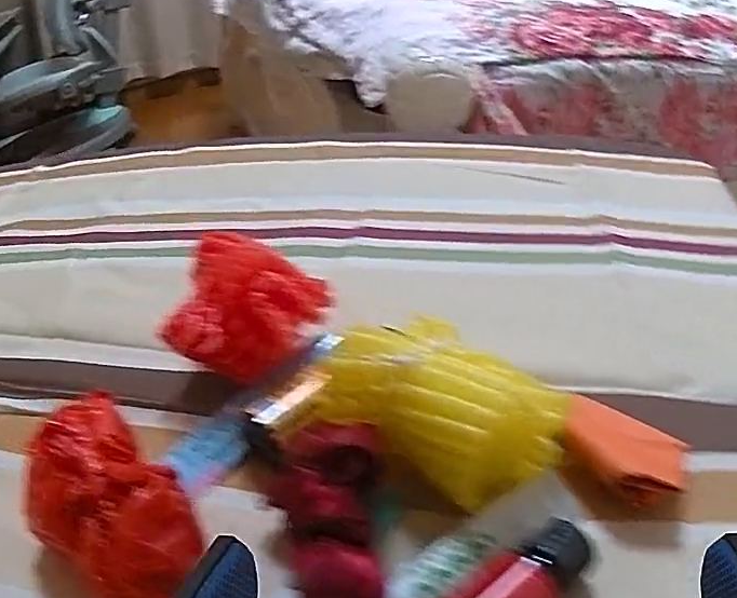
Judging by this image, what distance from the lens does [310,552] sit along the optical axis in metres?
0.168

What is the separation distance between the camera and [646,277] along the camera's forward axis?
30.8 cm

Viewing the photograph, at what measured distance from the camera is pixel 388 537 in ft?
0.669

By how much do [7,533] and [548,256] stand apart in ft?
0.921

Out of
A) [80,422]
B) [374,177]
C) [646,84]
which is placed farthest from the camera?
[646,84]

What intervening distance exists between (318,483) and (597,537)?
90mm

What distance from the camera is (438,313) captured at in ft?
0.986

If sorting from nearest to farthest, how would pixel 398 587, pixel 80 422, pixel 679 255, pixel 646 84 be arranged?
1. pixel 398 587
2. pixel 80 422
3. pixel 679 255
4. pixel 646 84

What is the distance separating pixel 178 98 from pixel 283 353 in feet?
9.333

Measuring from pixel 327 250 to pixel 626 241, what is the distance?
0.159 m

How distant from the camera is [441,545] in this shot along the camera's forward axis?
0.185 m

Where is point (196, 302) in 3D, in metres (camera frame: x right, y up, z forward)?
(-0.067, 0.000, 0.255)

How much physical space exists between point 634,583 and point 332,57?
779 millimetres

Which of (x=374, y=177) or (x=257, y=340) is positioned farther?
(x=374, y=177)

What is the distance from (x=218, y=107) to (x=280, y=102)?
4.098 ft

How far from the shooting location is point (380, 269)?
1.100 feet

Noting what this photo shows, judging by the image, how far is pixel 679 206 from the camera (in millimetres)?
372

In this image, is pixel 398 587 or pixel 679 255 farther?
pixel 679 255

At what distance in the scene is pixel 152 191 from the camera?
0.445m

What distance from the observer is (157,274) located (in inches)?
13.89

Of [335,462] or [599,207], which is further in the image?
[599,207]

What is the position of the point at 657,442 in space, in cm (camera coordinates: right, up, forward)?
(9.8, -4.8, 20.9)

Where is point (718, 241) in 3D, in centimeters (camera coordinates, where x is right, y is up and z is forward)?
(19.2, 3.6, 33.5)
